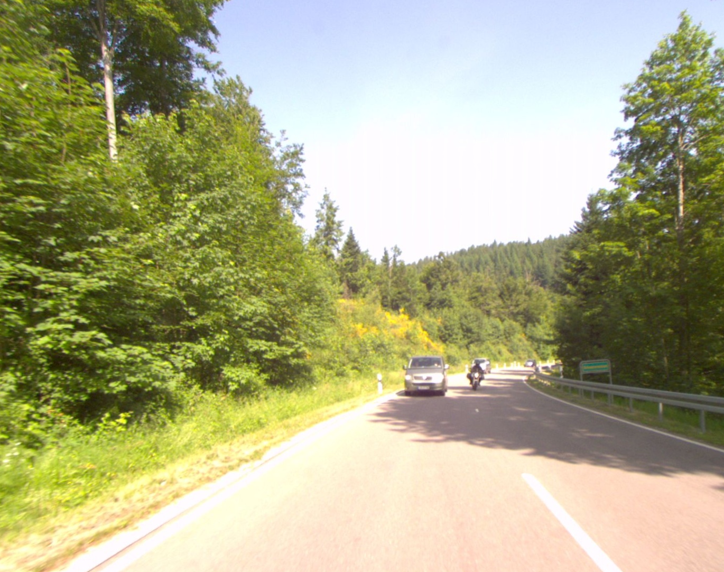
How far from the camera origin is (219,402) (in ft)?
45.5

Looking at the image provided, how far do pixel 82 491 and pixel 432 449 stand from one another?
567 cm

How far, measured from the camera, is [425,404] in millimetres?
18247

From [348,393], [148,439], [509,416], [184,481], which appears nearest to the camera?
[184,481]

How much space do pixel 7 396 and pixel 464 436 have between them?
8069mm

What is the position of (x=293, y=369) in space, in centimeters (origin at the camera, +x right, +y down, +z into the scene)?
(-316, 403, 2299)

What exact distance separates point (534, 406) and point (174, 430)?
39.4 ft

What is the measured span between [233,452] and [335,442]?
2.08 m

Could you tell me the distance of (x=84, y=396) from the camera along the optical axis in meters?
10.4

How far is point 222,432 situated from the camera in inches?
456

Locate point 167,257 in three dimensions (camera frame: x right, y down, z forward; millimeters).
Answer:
(-4658, -602, 12508)

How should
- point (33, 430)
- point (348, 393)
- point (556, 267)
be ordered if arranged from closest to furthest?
point (33, 430)
point (348, 393)
point (556, 267)

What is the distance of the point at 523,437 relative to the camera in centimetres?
980

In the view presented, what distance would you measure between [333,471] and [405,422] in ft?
19.6

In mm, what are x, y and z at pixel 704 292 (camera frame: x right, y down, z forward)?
(19884, 314, 26542)

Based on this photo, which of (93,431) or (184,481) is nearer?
(184,481)

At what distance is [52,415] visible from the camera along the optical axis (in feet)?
29.2

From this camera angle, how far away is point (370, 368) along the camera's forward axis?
36536mm

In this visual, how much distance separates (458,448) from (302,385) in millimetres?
12953

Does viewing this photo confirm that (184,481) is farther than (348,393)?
No

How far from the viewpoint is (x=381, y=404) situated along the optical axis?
61.0 ft

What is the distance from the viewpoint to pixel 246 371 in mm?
17199

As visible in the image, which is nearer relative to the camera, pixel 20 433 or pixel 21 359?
pixel 20 433
